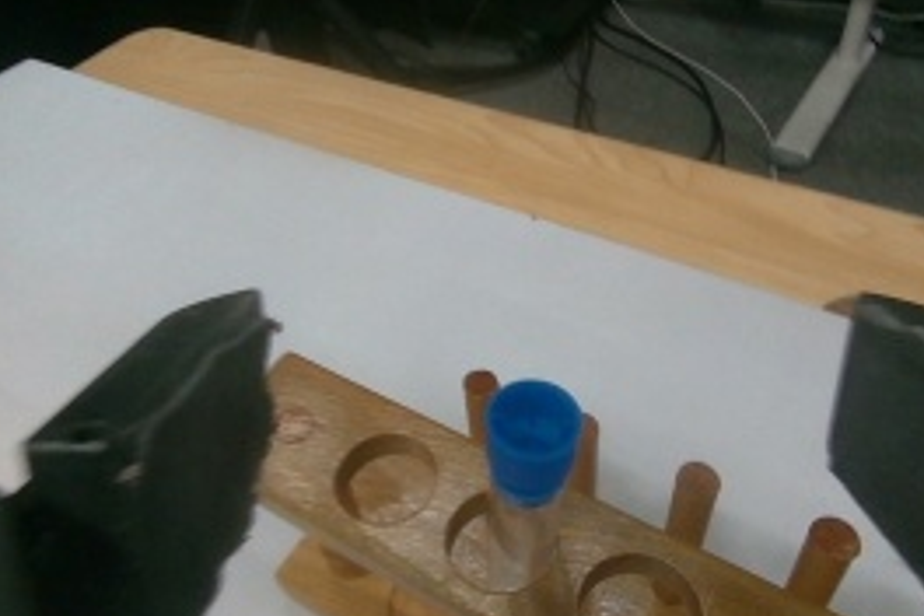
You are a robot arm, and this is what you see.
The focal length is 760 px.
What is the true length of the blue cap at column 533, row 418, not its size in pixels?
2.1 centimeters.
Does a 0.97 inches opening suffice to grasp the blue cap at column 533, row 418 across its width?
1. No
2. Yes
2
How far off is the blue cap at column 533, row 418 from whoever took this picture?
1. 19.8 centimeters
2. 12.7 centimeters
2
